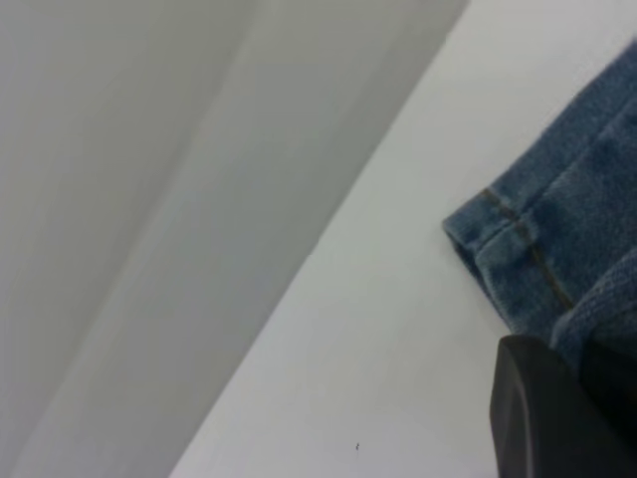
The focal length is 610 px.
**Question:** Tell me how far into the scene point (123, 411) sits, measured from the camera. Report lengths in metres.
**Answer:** 0.296 m

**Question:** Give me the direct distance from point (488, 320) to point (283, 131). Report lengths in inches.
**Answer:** 4.8 in

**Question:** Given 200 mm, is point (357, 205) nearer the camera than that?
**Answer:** no

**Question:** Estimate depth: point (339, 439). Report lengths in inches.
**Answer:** 8.9 in

